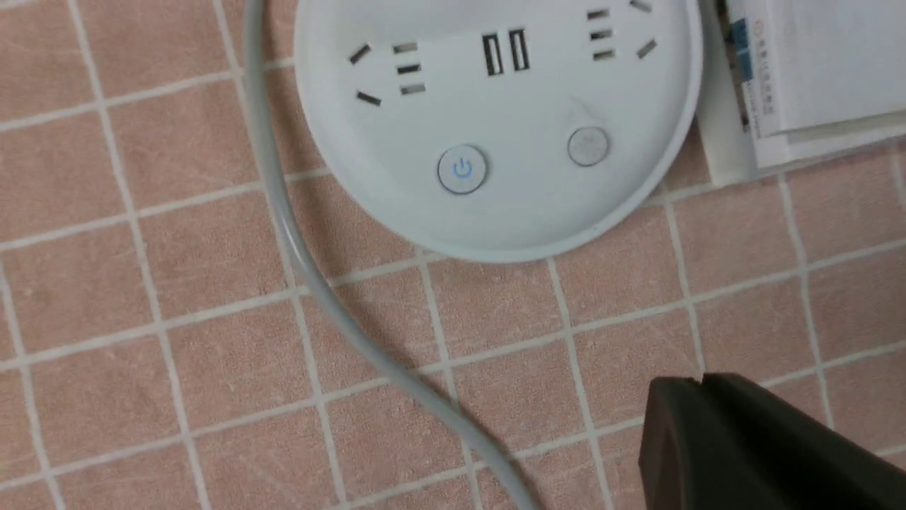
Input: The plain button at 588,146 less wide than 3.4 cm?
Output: Yes.
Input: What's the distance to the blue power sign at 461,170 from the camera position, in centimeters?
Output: 21.9 cm.
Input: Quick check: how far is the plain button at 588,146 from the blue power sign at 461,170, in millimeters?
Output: 46 mm.
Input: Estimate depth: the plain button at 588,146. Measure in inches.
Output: 8.8 in.
